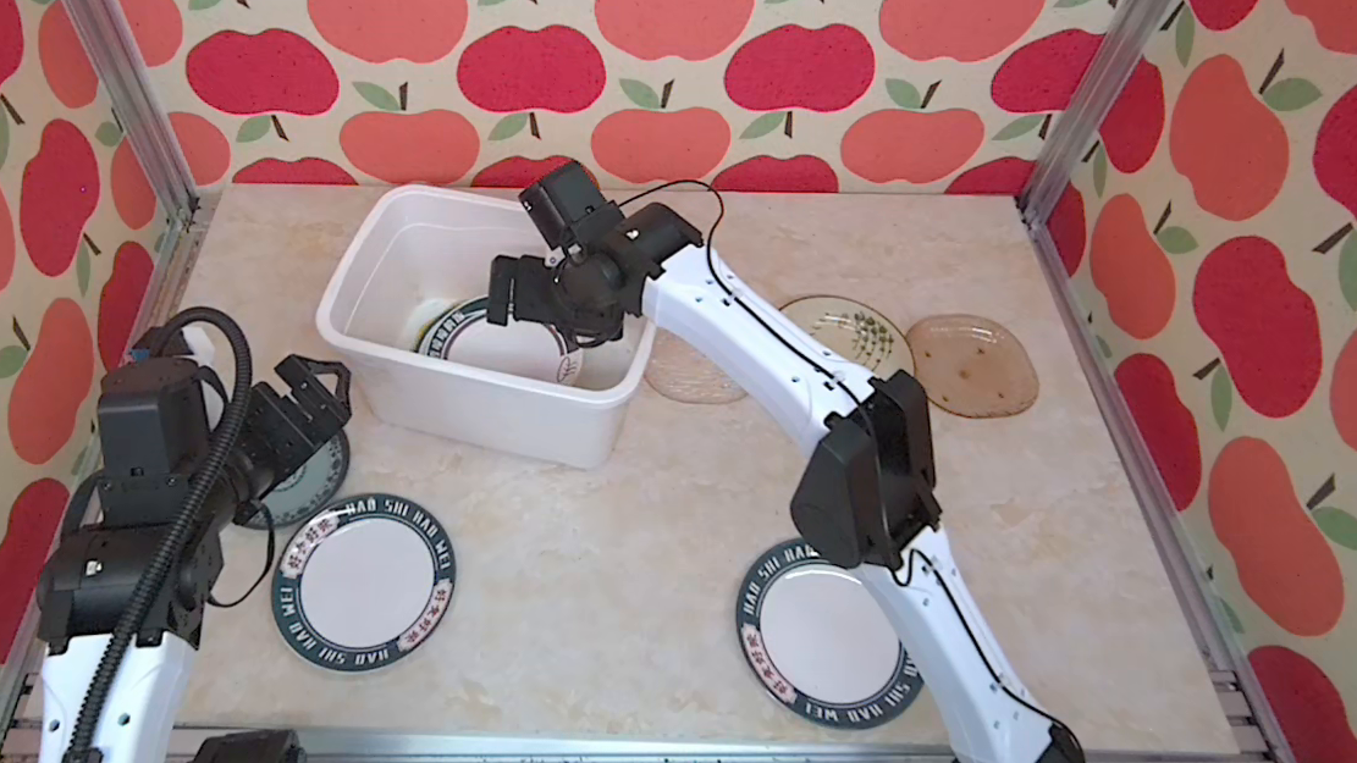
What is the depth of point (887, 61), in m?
1.108
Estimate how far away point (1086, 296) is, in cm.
116.4
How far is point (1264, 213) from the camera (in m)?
0.865
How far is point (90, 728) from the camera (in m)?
0.442
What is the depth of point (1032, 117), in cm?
117.8
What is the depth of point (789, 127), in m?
1.194
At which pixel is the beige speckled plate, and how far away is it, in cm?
(972, 365), 106.9 cm
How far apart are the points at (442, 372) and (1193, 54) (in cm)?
87.0
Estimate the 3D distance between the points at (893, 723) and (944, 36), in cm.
76.6
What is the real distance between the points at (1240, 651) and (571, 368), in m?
0.734
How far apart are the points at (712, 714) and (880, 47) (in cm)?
78.7
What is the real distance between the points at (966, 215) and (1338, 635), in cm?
61.1
